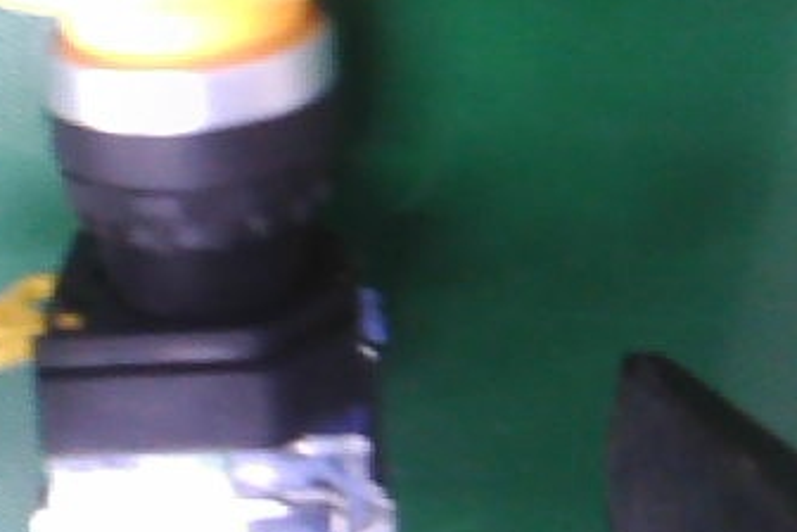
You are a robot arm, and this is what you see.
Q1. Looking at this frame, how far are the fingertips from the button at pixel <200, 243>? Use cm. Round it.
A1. 2 centimetres

